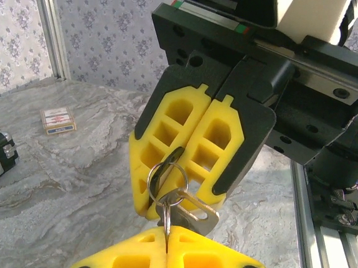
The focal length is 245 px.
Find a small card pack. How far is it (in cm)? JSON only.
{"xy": [58, 120], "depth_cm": 50.2}
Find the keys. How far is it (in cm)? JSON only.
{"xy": [200, 213], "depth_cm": 10.5}
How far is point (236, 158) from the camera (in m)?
0.10
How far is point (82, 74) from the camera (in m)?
0.84
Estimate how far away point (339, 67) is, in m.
0.10
